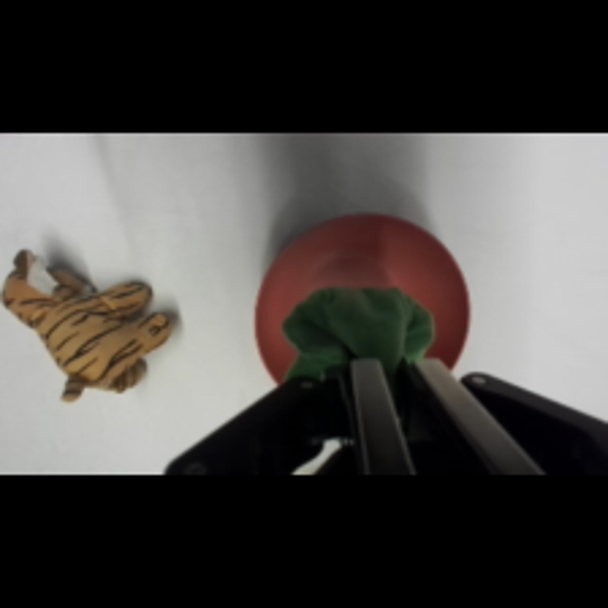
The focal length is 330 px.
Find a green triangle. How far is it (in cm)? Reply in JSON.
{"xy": [356, 329], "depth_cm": 14.0}
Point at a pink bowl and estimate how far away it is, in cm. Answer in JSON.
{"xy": [438, 289], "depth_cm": 28.7}
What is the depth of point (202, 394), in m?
0.347
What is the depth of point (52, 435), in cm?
35.9
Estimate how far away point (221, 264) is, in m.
0.313
